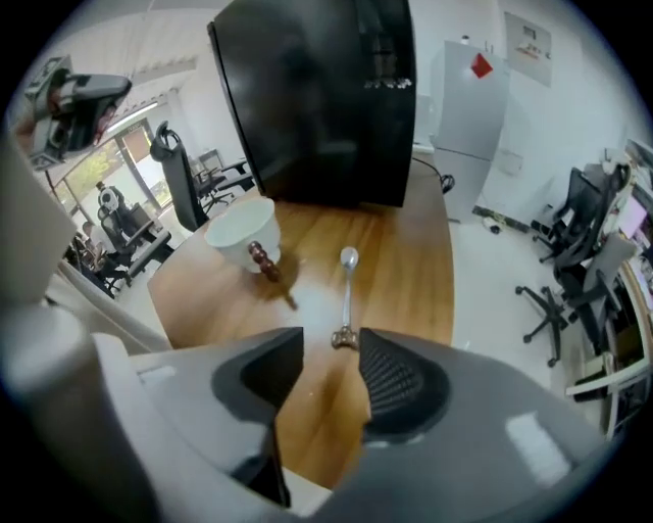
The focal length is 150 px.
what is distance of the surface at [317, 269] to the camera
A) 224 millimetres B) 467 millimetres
A)
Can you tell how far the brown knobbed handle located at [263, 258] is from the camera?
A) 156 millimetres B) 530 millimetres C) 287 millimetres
A)
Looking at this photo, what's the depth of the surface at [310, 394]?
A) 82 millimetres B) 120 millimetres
B)
